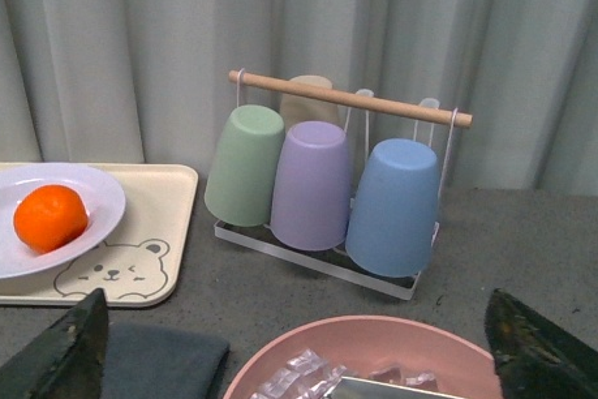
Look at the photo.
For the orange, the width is 7.4 cm.
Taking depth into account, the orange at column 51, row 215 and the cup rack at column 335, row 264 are 30.2 cm apart.
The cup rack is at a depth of 53.7 cm.
